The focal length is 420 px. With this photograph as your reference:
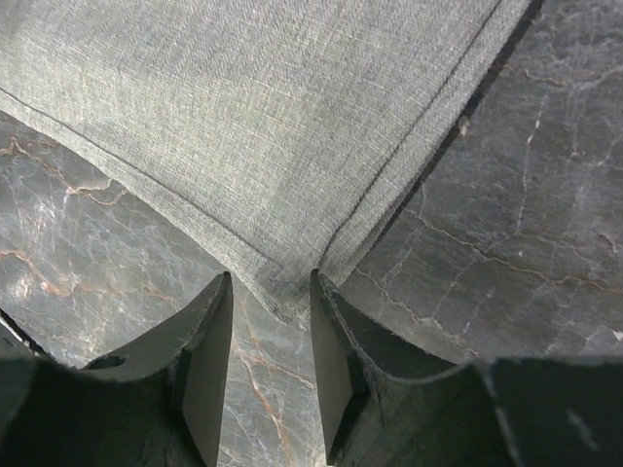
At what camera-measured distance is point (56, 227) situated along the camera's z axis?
8.63 inches

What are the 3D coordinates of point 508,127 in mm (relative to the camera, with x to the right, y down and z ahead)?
(60, -33, 135)

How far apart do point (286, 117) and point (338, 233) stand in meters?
0.046

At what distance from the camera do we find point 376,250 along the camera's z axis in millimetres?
158

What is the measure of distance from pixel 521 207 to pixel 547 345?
4.7cm

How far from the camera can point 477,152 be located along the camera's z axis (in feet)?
0.458

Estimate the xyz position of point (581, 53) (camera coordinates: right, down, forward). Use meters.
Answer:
(0.076, -0.051, 0.125)

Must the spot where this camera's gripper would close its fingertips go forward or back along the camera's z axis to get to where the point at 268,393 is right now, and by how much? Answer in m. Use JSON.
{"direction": "forward", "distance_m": 0.041}

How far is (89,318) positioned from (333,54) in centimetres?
19.0

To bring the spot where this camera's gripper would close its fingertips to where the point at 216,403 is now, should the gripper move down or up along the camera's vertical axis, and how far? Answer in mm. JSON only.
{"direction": "down", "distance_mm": 26}

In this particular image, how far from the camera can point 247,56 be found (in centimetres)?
14.9

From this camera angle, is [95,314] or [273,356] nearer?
[273,356]

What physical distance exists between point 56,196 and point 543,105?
0.222 metres

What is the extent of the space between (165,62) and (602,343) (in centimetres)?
18.0

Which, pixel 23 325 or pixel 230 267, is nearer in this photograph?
pixel 230 267

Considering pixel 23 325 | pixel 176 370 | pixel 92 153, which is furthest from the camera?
pixel 23 325

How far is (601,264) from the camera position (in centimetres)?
13.5

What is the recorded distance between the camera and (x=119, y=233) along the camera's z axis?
0.666 ft

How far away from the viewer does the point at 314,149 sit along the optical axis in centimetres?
15.1

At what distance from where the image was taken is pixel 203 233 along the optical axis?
17.4 cm

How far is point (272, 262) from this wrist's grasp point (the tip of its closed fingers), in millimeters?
19

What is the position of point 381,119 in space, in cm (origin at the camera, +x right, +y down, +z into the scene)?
(2.2, -3.7, 14.0)

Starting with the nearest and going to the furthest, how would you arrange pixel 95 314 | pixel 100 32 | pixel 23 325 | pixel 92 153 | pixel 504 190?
pixel 504 190 < pixel 100 32 < pixel 92 153 < pixel 95 314 < pixel 23 325

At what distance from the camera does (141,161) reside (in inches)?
7.11

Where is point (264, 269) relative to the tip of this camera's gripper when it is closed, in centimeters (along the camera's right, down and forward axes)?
(-0.5, -0.3, 1.9)

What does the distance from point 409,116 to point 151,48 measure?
0.103 meters

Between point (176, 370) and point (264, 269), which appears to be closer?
point (176, 370)
